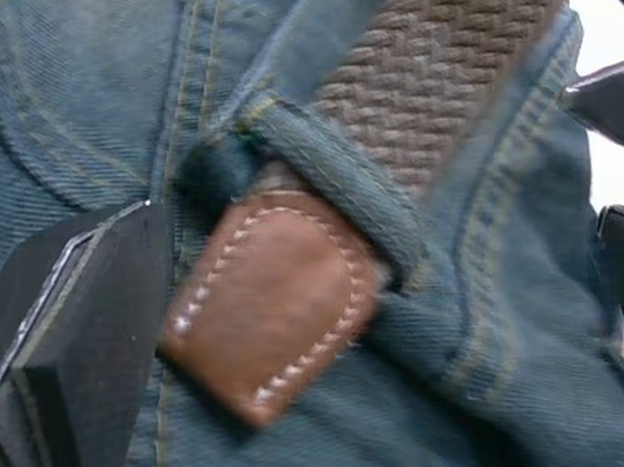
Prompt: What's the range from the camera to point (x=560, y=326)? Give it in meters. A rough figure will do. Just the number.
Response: 0.16

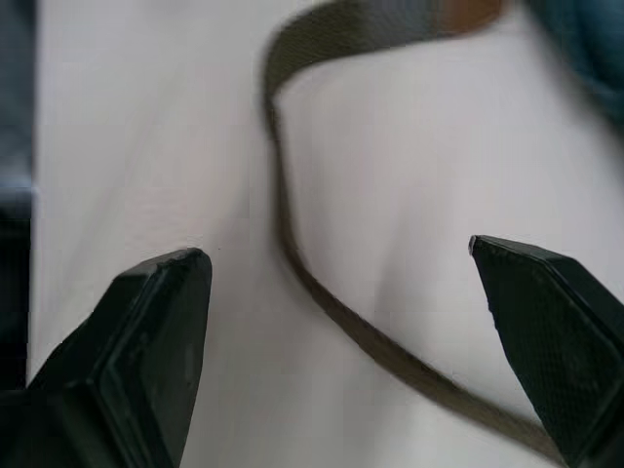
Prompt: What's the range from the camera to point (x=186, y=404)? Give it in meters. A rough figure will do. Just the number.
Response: 0.07

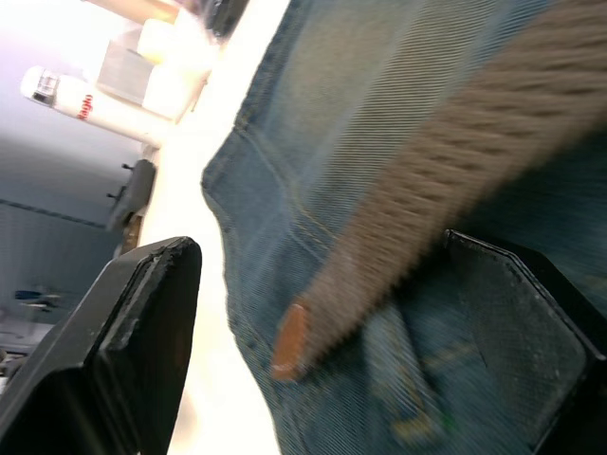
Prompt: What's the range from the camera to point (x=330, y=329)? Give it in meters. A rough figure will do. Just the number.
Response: 0.11

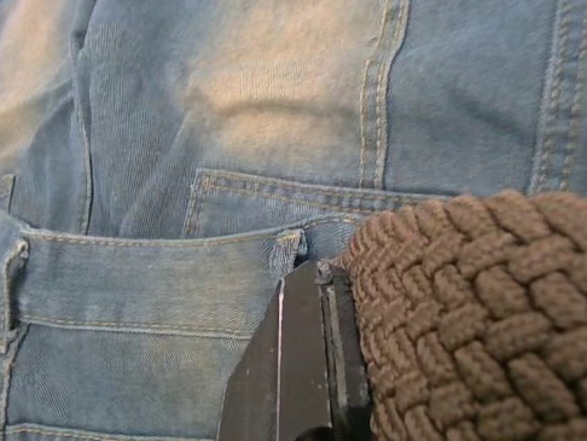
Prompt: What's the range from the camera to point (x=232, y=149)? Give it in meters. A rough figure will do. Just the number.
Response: 0.23

